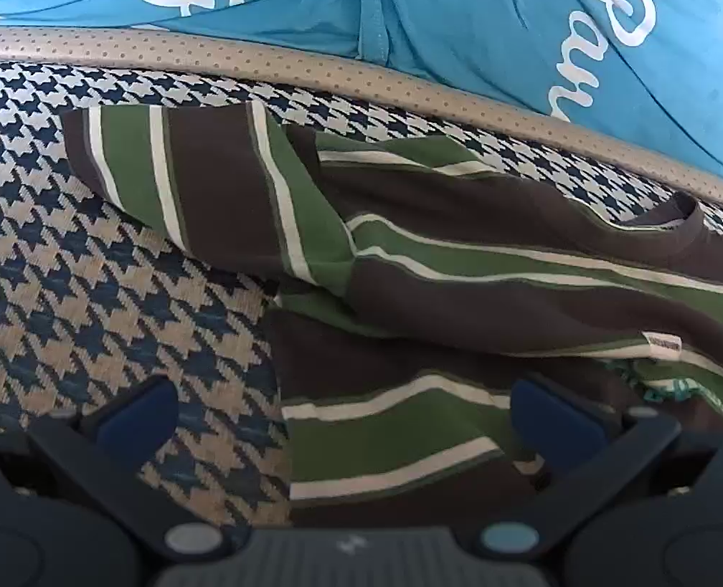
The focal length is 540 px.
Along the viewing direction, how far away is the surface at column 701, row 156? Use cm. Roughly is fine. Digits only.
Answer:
39
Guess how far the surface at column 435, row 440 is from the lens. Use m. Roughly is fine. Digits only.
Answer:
0.20
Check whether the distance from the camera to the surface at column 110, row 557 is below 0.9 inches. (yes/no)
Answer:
no
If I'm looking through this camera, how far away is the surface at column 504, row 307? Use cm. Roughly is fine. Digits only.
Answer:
22
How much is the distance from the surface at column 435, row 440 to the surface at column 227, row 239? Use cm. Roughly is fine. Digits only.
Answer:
12
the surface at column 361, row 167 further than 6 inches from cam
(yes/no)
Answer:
yes
